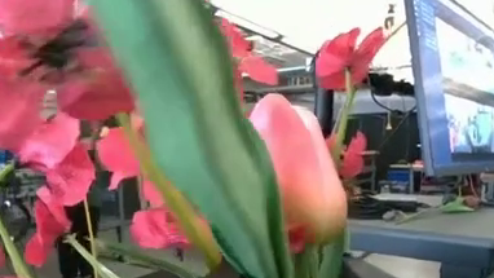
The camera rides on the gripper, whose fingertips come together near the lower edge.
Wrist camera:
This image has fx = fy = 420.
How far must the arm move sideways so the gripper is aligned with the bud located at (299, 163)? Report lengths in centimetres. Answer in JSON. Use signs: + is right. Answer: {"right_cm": 0.1}
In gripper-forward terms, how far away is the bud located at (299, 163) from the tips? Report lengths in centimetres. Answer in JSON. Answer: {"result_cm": 1.0}
